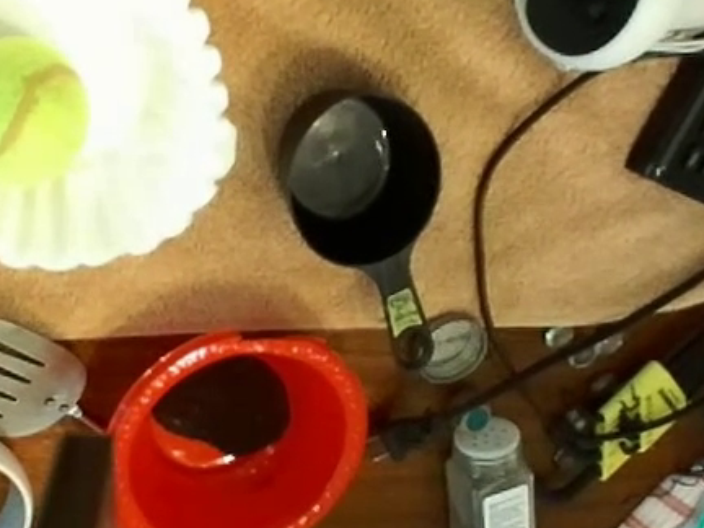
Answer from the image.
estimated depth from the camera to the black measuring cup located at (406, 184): 63.6 centimetres
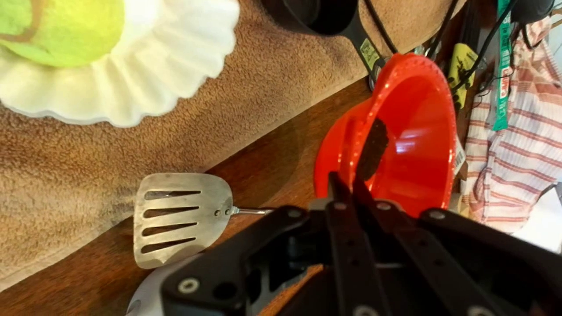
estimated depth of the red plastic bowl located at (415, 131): 22.5 centimetres
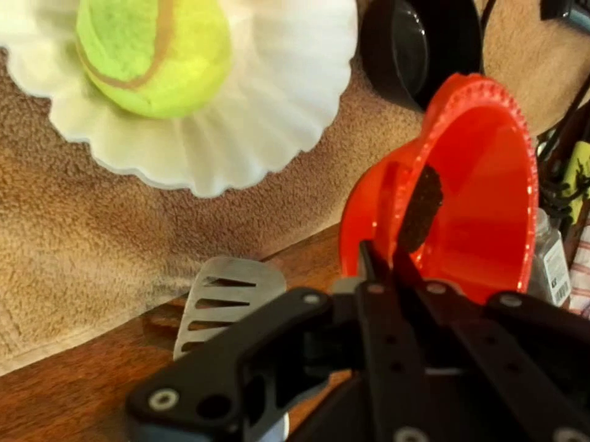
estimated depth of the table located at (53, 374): 23.6 centimetres
